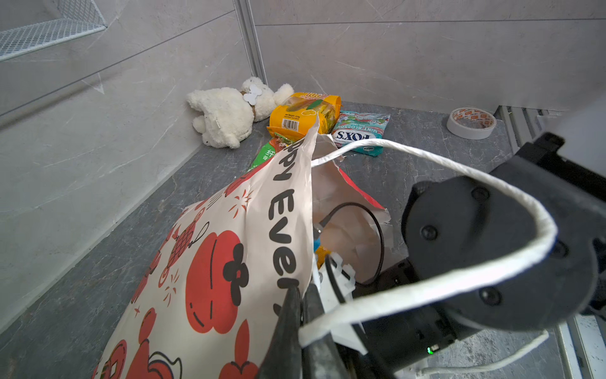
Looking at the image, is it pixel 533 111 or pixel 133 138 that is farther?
pixel 533 111

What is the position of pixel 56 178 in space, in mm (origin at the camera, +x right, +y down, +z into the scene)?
(-427, -1, 367)

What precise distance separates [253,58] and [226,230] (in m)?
0.735

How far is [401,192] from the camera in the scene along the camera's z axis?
0.411 m

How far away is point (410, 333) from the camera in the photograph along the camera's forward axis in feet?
0.455

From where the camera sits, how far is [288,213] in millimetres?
119

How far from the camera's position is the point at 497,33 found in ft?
1.532

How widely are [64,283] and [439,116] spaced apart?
85.2 cm

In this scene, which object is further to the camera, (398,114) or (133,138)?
(398,114)

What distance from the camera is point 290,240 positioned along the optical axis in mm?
110

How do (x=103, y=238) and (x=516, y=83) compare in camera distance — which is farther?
(x=516, y=83)

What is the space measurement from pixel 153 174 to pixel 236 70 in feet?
1.279

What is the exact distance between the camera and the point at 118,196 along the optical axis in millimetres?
457

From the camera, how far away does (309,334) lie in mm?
65

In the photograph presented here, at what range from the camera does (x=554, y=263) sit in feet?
0.246

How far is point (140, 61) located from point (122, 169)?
216 mm

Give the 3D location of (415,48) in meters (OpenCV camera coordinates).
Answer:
(0.290, -0.316, 0.547)

